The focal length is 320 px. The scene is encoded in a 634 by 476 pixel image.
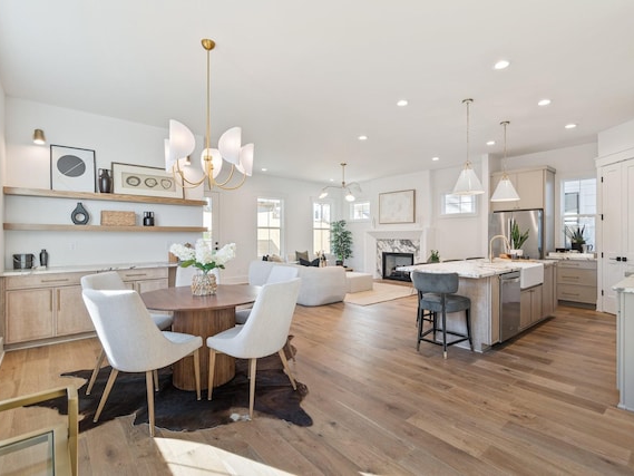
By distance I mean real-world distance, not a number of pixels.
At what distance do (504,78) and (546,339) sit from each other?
301 cm

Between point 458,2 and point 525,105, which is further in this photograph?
point 525,105

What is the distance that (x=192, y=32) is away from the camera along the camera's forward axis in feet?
8.64

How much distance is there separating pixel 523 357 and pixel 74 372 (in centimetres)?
433

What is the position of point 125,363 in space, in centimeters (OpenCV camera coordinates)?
(-123, 81, 212)

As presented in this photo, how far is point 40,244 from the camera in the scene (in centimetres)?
412

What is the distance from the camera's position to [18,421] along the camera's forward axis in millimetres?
2225

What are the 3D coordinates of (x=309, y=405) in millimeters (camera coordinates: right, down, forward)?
(-54, 1223, 2373)

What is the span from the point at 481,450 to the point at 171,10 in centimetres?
355

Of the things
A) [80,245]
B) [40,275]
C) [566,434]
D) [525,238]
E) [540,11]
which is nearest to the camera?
[566,434]

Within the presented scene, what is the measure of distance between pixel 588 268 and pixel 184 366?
20.3 feet

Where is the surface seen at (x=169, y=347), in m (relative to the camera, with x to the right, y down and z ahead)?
(-0.98, 0.73, 2.18)

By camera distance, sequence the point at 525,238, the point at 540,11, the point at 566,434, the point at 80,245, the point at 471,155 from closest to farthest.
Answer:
the point at 566,434, the point at 540,11, the point at 80,245, the point at 525,238, the point at 471,155

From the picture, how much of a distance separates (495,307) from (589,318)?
252cm

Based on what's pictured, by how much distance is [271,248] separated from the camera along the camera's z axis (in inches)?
351

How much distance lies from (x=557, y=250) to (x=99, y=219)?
755 centimetres

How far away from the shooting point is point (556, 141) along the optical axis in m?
5.51

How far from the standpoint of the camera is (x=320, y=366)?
10.1ft

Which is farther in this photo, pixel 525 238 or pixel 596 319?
pixel 525 238

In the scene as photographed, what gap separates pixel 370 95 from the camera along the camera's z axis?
12.3 ft

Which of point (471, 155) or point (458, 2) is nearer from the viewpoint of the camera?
point (458, 2)

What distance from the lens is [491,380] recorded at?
2.73 meters

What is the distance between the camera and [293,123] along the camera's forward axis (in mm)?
4713
